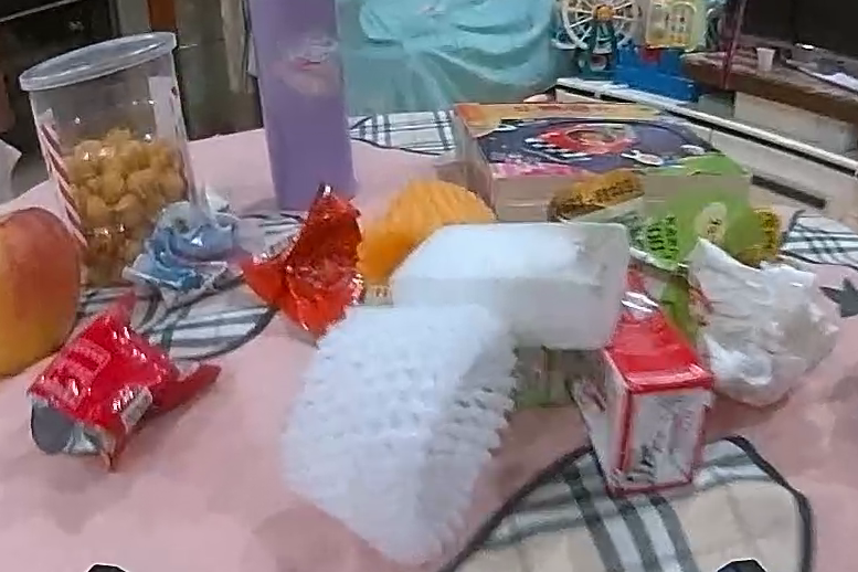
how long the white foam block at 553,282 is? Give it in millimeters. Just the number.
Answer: 81
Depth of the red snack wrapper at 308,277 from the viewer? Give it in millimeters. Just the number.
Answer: 325
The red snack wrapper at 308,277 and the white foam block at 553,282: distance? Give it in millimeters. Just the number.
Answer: 145
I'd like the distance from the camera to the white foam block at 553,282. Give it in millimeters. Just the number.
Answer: 218
